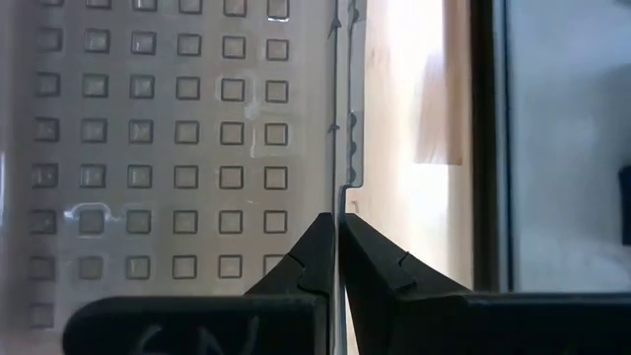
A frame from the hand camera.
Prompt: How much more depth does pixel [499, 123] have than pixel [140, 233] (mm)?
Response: 69

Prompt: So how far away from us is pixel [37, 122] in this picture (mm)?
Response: 132

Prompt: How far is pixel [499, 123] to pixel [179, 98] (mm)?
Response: 188

